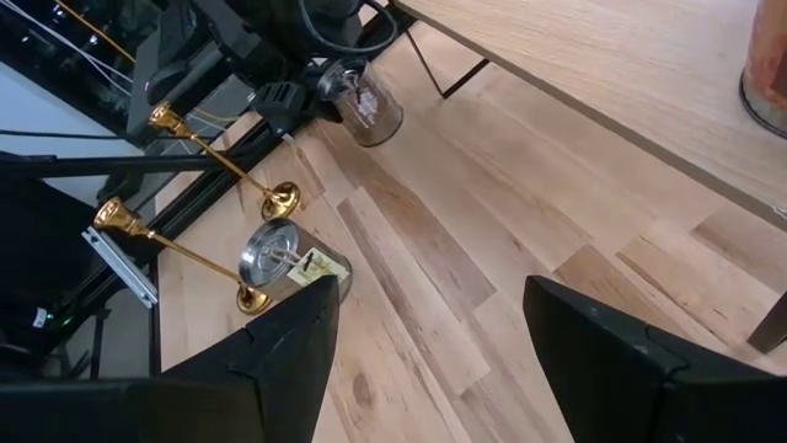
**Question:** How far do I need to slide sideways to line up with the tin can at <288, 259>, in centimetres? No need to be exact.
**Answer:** 12 centimetres left.

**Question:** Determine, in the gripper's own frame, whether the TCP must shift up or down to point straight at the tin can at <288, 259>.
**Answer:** Down.

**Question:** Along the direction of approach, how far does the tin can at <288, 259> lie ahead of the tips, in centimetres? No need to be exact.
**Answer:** 24 centimetres.

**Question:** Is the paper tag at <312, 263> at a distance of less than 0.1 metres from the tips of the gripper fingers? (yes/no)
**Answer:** No.

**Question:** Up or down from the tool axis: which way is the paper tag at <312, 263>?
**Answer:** Down.

